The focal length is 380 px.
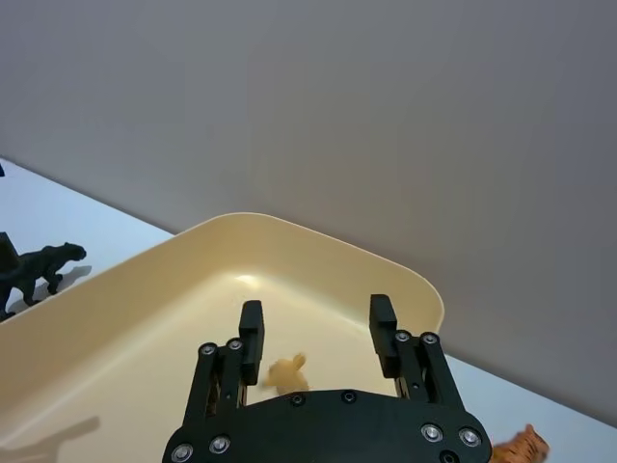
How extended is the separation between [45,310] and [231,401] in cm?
21.7

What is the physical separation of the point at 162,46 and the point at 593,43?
14.90 inches

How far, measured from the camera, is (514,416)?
12.52 inches

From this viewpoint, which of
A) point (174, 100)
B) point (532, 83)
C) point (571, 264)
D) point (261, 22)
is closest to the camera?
point (532, 83)

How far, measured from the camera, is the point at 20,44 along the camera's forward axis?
19.28 inches

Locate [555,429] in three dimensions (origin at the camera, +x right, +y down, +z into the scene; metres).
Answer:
(0.204, 0.165, 0.312)

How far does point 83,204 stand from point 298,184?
1.132ft

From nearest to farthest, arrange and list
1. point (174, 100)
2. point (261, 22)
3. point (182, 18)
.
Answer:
1. point (261, 22)
2. point (182, 18)
3. point (174, 100)

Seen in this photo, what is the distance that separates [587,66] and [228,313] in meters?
0.36

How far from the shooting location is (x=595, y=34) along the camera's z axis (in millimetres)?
241

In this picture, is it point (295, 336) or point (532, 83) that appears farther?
point (295, 336)

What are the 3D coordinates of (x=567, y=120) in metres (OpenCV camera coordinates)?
(0.181, -0.079, 0.265)

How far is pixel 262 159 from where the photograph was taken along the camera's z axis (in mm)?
395

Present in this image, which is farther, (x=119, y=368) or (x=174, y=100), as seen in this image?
(x=174, y=100)

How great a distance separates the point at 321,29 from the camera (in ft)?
1.04

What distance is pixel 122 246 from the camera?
1.550 ft

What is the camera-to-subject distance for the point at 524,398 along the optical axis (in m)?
0.34

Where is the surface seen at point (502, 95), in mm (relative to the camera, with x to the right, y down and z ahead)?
(141, -100, 276)

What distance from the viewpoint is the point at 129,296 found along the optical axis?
0.33 metres

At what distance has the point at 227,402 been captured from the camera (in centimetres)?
12.2

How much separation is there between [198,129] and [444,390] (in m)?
0.37

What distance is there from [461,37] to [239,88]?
20.6cm

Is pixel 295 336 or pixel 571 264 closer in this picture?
pixel 571 264
